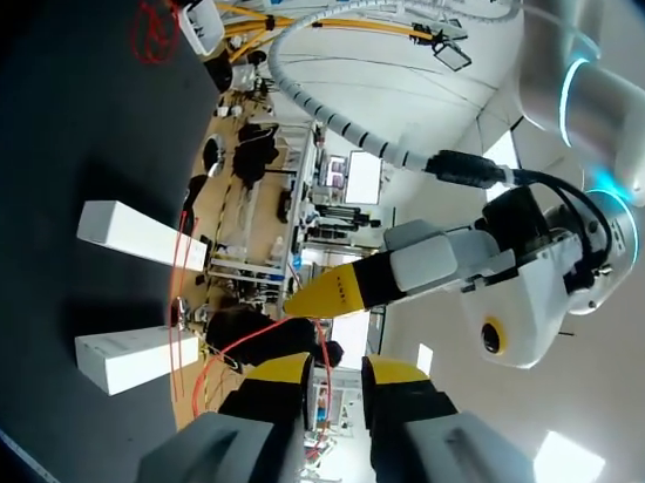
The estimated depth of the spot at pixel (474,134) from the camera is 2483 millimeters.
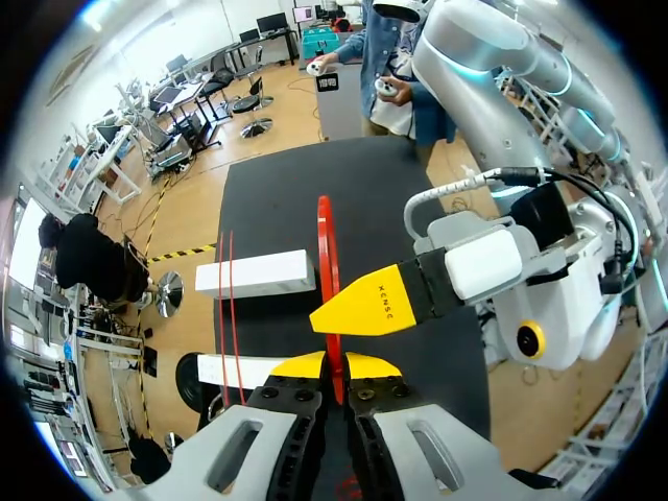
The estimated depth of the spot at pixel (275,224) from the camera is 616 millimeters.
